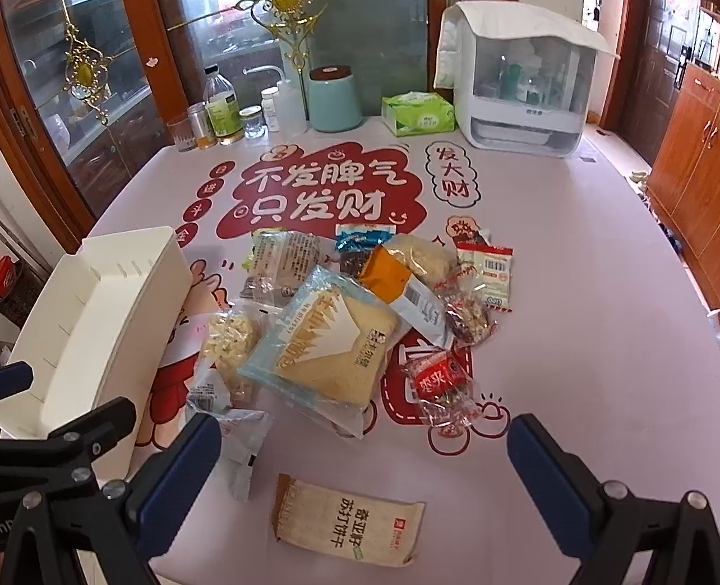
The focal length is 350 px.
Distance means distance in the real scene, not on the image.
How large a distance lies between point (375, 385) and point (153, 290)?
0.869 feet

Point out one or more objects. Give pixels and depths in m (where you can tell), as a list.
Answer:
- cracker packet (349, 525): 0.233 m
- glass doors (363, 3)

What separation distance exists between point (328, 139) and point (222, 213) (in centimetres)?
27.5

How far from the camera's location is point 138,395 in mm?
305

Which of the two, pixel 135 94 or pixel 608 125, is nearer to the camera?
pixel 135 94

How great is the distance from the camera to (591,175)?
540 millimetres

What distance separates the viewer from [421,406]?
1.005ft

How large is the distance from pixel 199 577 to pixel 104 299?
42.6 cm

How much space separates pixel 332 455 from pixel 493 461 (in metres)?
0.147

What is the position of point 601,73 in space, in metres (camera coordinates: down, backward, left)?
(-2.046, -2.042, -2.160)

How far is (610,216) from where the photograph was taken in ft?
1.514

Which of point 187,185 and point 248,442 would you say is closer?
point 248,442

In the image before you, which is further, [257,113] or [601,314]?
[257,113]

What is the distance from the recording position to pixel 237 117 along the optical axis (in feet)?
2.214

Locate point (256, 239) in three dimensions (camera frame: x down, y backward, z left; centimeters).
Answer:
(-6.6, -40.4, 12.6)

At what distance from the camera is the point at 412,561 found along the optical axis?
0.216 m

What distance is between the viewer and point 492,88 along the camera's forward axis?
0.491m

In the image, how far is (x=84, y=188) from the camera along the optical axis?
0.980 metres
